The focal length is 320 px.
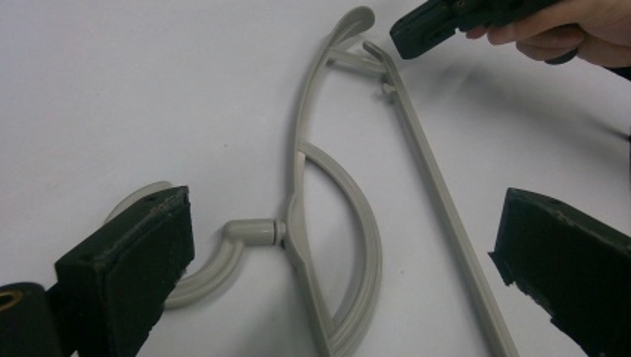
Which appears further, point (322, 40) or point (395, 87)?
point (322, 40)

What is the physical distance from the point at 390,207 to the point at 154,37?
0.714 feet

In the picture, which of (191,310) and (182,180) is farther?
(182,180)

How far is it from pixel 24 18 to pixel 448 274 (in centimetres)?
33.1

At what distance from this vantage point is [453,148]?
0.244 m

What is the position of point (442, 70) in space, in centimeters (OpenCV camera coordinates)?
(12.3, -10.2, 30.6)

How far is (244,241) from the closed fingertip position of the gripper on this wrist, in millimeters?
68

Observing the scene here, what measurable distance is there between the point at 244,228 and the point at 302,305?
0.152 ft

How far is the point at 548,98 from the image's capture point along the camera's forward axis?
31.7 centimetres

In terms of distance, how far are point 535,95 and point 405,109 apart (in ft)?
0.557

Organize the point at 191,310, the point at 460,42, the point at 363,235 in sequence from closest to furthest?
1. the point at 191,310
2. the point at 363,235
3. the point at 460,42

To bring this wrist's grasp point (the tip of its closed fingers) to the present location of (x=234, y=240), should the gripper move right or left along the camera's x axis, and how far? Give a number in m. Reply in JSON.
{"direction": "left", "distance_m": 0.049}

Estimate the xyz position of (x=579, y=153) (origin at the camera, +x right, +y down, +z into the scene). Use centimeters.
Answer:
(22.8, -2.1, 27.4)

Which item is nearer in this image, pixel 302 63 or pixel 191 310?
pixel 191 310

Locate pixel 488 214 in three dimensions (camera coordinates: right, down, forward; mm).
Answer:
(115, 25, 212)

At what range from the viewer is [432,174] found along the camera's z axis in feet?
0.680

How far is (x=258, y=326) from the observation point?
14.3cm

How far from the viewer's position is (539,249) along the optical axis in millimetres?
76

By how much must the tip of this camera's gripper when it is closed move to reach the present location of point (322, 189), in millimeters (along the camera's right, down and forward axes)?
(-6, 0, 81)

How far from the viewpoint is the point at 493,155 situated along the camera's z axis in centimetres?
24.9

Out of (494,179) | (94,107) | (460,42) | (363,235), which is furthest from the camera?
(460,42)

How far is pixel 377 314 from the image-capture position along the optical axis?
0.516ft

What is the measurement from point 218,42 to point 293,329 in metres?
0.223

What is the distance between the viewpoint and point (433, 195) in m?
0.207

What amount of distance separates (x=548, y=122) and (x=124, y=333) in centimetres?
35.0

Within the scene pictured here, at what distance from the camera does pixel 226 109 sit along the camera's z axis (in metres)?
0.218

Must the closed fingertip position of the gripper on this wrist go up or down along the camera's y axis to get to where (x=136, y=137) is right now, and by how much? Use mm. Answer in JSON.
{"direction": "up", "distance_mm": 30}
